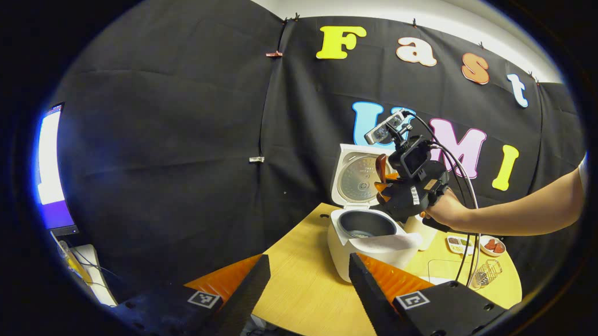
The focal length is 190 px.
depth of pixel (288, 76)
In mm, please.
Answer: I'd estimate 986 millimetres.
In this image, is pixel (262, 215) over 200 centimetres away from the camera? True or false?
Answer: False
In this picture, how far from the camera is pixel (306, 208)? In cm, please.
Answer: It's 107.6 centimetres away.
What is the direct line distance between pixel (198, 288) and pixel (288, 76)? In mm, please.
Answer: Roughly 1154 millimetres in a straight line.
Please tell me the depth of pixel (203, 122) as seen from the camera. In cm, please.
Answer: It's 70.5 centimetres away.
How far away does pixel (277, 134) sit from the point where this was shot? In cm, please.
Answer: It's roughly 106.1 centimetres from the lens.
